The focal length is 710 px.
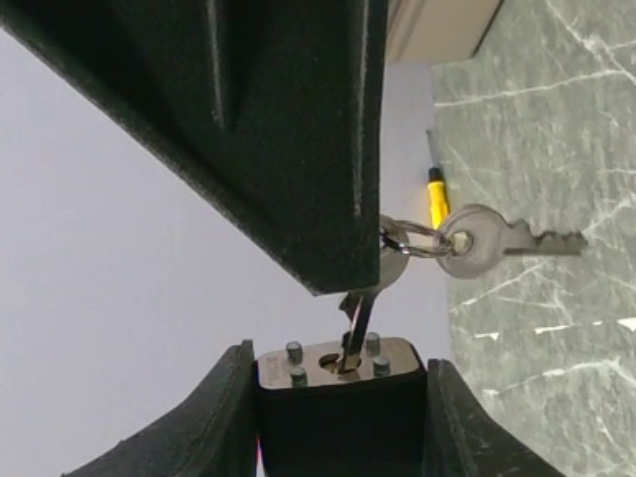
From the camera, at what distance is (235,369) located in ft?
0.42

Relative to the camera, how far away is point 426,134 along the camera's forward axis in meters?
0.84

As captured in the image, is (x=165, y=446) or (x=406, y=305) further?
(x=406, y=305)

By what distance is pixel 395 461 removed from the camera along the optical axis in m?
0.14

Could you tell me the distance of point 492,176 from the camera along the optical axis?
720 mm

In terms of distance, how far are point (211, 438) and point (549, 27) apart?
2.038ft

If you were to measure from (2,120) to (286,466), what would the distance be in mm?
644

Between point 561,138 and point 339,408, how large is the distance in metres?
0.54

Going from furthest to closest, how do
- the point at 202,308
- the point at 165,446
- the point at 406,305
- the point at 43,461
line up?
the point at 406,305 > the point at 202,308 > the point at 43,461 > the point at 165,446

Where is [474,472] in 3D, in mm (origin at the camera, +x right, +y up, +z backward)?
(19, -28, -83)

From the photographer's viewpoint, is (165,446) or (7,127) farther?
(7,127)

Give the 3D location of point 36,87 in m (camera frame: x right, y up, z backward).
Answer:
(-0.263, 0.140, -0.706)

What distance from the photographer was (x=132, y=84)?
0.10 metres

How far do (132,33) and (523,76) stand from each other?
0.62 m

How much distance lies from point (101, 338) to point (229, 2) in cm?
62.7

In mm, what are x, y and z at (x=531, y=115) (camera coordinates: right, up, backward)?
(201, 114, -656)

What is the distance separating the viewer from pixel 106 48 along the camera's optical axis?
10.2 centimetres

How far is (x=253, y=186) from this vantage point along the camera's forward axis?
0.11 meters

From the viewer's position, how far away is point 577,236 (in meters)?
0.59

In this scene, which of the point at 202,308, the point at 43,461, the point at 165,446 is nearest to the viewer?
the point at 165,446

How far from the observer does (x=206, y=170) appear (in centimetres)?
11.0

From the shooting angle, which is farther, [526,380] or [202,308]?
[202,308]

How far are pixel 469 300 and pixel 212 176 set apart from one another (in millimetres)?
677
